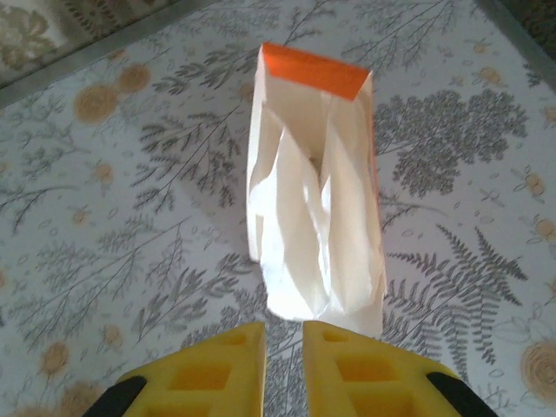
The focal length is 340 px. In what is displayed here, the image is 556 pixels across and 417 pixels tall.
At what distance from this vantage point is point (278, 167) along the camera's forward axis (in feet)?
0.510

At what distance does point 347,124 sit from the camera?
146 millimetres

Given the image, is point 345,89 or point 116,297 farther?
point 116,297

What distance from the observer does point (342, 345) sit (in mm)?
75

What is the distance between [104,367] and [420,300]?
0.235 meters

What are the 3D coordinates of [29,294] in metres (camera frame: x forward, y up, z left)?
(0.263, -0.067, 0.197)

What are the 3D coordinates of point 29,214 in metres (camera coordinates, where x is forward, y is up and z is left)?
(0.279, -0.005, 0.209)

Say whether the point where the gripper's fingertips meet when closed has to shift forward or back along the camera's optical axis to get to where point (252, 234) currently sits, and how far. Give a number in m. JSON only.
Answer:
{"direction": "forward", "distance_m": 0.071}

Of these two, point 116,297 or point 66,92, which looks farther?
point 66,92

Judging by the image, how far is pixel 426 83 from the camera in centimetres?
28.3

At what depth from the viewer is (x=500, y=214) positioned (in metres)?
0.253

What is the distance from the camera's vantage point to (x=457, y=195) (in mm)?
259

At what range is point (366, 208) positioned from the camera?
148 millimetres

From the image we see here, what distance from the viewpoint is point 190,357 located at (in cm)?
7.1

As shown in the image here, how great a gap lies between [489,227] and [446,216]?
32mm

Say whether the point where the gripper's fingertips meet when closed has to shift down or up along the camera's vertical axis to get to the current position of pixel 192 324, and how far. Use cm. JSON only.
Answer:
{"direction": "down", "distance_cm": 5.0}

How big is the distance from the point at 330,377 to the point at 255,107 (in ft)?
0.420

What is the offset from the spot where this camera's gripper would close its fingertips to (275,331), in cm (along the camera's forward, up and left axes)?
(15.1, -5.3, 0.5)

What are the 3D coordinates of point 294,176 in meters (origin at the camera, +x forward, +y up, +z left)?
(0.154, 0.014, -0.006)

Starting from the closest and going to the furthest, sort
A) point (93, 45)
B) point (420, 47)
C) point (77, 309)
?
point (77, 309)
point (420, 47)
point (93, 45)

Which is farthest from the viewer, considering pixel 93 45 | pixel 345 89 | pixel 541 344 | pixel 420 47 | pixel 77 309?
pixel 93 45

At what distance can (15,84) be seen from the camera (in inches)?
12.80

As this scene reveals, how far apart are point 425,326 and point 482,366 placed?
0.045 meters

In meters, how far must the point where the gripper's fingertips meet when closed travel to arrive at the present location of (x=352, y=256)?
0.073

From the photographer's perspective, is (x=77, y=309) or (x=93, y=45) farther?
(x=93, y=45)

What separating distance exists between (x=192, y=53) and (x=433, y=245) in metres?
0.262

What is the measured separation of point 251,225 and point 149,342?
15.0 centimetres
